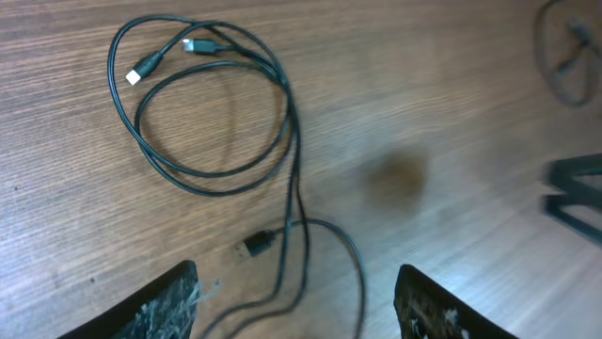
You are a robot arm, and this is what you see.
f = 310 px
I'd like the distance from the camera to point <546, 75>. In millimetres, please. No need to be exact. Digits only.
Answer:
413
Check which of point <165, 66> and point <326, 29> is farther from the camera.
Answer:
point <326, 29>
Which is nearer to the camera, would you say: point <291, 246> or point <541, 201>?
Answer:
point <291, 246>
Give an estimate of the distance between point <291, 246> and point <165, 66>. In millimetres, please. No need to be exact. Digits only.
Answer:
164
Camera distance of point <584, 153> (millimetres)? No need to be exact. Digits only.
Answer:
431
